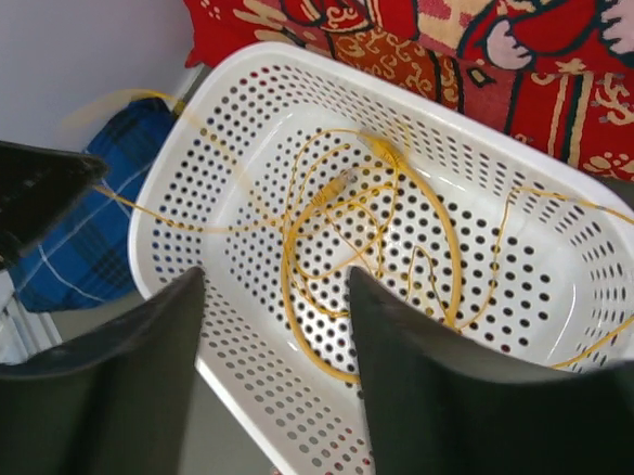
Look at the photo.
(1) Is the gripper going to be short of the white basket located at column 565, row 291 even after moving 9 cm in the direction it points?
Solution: no
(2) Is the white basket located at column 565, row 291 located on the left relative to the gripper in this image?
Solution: no
